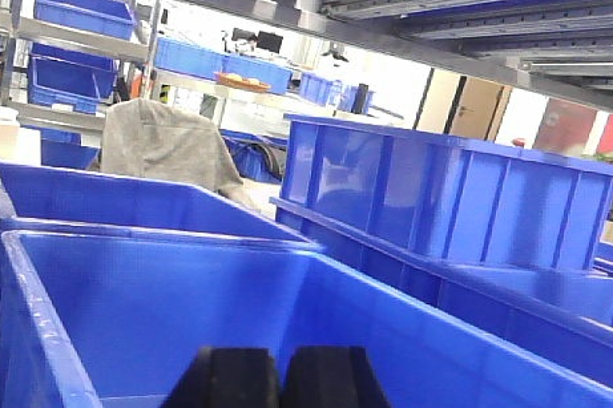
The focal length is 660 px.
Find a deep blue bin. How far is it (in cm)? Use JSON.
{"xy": [452, 198], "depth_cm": 79.3}
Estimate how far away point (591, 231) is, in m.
0.922
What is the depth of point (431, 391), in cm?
49.8
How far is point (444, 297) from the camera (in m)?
0.760
